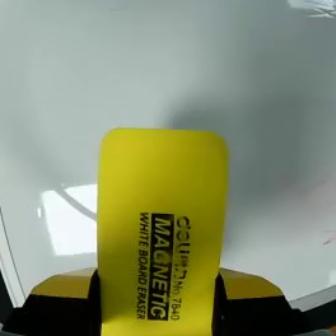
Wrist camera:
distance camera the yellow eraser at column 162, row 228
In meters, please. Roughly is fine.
about 0.09 m

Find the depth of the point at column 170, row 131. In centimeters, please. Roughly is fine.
about 9 cm

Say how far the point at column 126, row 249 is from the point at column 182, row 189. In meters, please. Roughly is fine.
about 0.03 m

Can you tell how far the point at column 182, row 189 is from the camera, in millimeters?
about 92 mm

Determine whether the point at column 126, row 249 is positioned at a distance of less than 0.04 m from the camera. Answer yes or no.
no

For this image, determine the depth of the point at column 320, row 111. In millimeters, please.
about 185 mm

